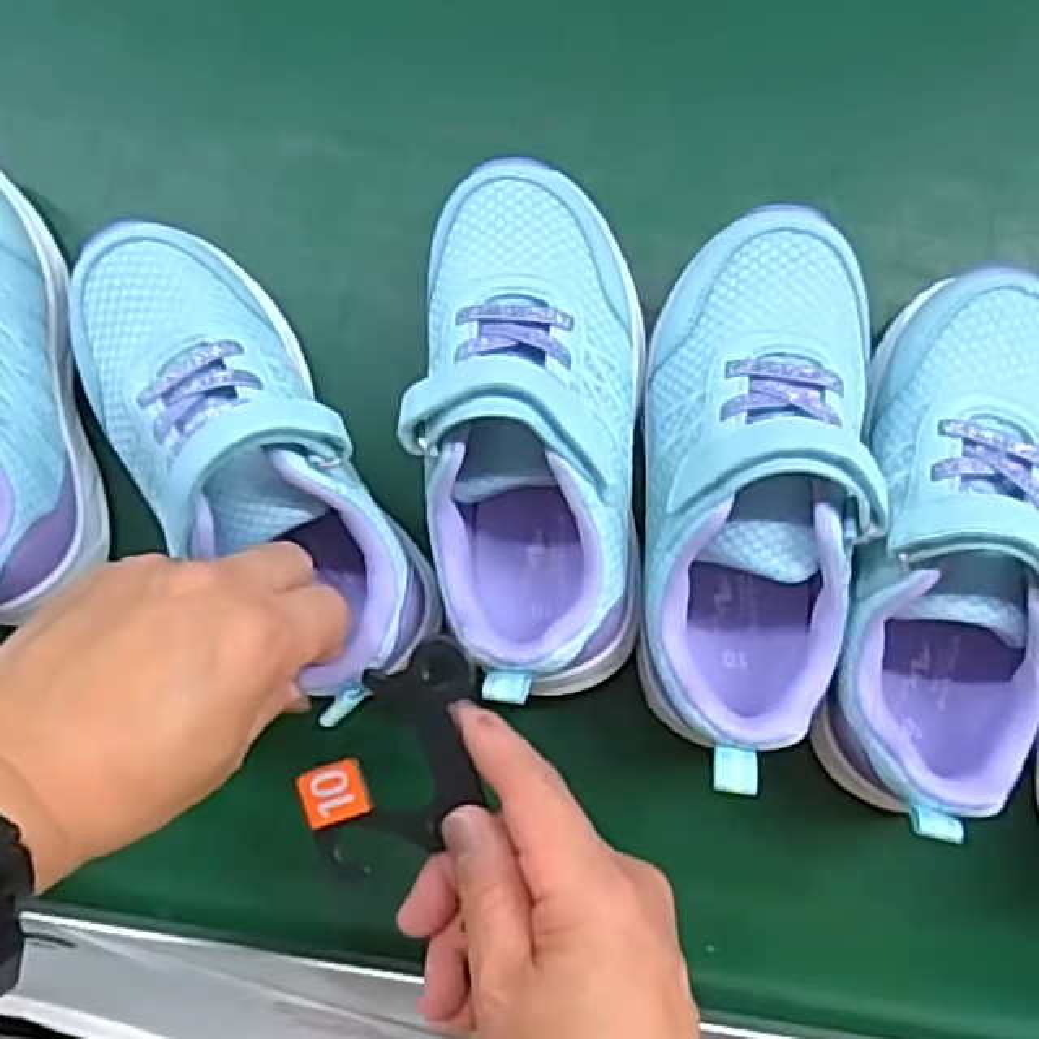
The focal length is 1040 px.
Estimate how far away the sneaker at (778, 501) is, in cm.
34.3
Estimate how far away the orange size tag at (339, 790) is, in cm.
33.0
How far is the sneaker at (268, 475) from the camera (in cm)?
35.4
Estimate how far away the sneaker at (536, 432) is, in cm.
35.6
